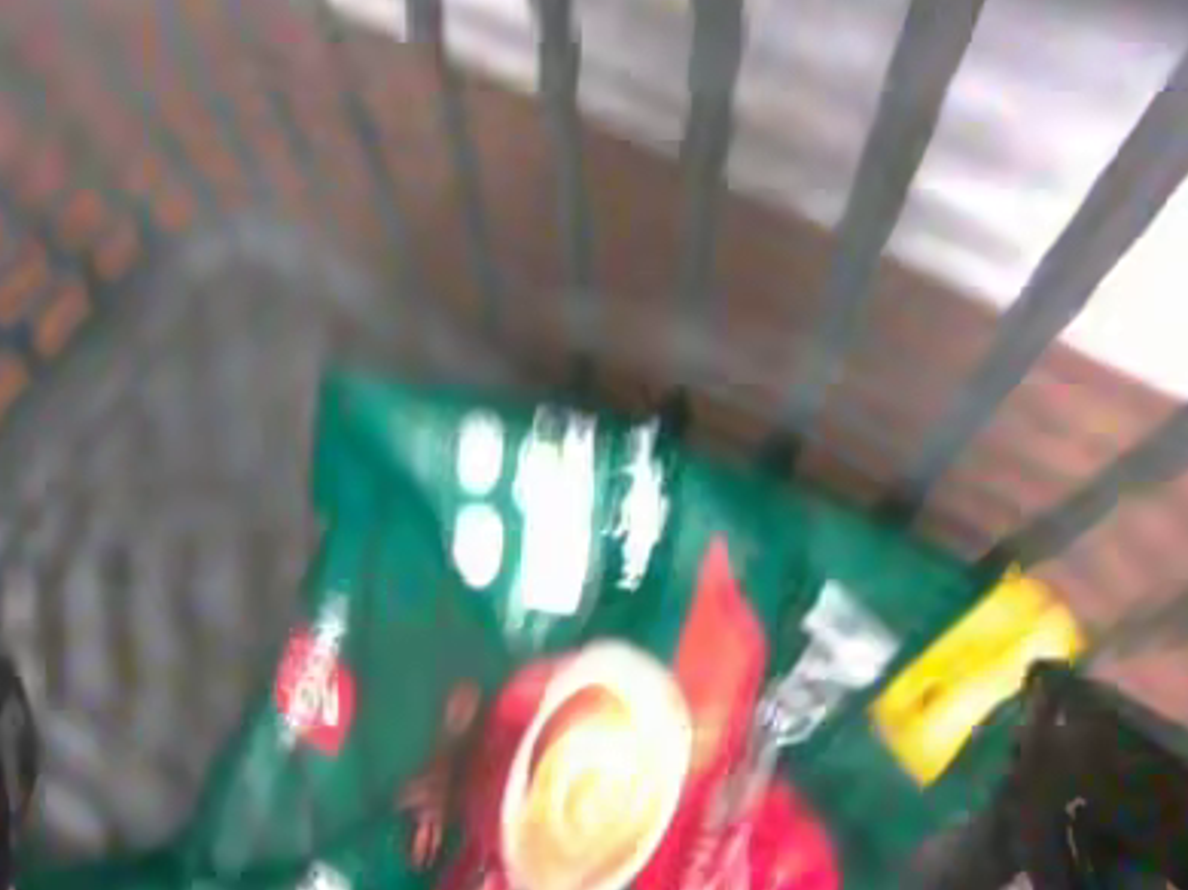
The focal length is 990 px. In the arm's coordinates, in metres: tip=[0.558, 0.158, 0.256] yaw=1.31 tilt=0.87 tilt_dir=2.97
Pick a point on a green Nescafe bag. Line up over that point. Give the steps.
Green Nescafe bag: pixel (625, 693)
Where the gripper would land: (600, 769)
Gap right in the image ≈ 0.007 m
Gap up in the image ≈ 0.019 m
Image right, in the arm's axes = (cos(yaw), sin(yaw)) = (cos(1.31), sin(1.31)) = (0.258, 0.966)
Image up, in the arm's axes = (-sin(yaw), cos(yaw)) = (-0.966, 0.258)
Move = gap right × image right + gap up × image up = 0.007 × (0.258, 0.966) + 0.019 × (-0.966, 0.258) = (-0.017, 0.012) m
New position = tip + move = (0.558, 0.158) + (-0.017, 0.012) = (0.541, 0.170) m
Distance to move = √((-0.017)² + 0.012²) = 0.021 m
Lined up already (within 0.02 m)? 0.021 ≥ 0.02, so no
